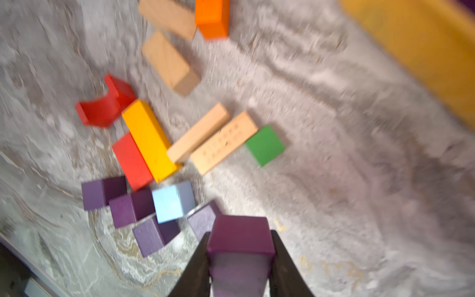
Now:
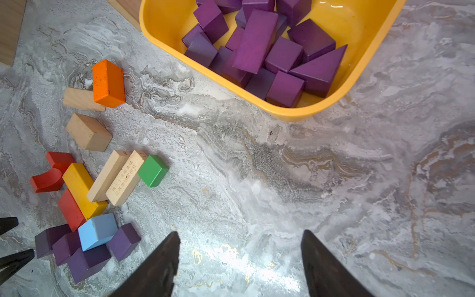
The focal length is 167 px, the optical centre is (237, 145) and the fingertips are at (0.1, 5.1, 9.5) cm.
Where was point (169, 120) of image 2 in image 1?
[294, 85]
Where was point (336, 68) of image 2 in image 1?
out of view
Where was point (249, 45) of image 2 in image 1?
out of view
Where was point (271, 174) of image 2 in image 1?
[436, 199]
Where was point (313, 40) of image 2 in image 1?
out of view
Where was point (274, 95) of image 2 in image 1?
out of view
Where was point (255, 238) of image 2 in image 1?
[392, 266]
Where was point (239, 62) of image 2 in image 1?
out of view
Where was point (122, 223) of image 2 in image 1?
[202, 197]
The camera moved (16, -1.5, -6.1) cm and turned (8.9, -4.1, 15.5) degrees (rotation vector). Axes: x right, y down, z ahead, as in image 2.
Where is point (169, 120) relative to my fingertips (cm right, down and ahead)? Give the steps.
Match in image 1: (294, 85)
Lens distortion: small
Corrected for the turn = (294, 85) rotated by (-8.9, 4.1, -15.5) degrees = (290, 98)
Parallax in x = 290 - 169 = 121 px
Pixels from centre = 290 - 237 = 53 px
Depth = (focal length × move right - pixels from centre × move ahead) / parallax = (167 × 16 - 53 × (-6.1)) / 121 = (2672 - (-323.3)) / 121 = 2995.3 / 121 = 24.8 cm
Right of the camera ≈ -10.1 cm
Down from the camera ≈ -3.4 cm
From the fingertips = (right, down, depth) - fingertips = (-10.1, -3.4, 24.8) - (0.1, 5.1, 9.5) = (-10.2, -8.5, 15.3) cm
If I closed now, would that point be between the fingertips? no
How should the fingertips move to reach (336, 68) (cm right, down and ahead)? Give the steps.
Match in image 1: out of view, so can't triangulate
Estimated depth ≈ 15.8 cm
Right of the camera ≈ 9.4 cm
Down from the camera ≈ -6.8 cm
From the fingertips = (right, down, depth) - fingertips = (9.4, -6.8, 15.8) - (0.1, 5.1, 9.5) = (9.3, -11.9, 6.3) cm
If I closed now, would that point be between the fingertips? no
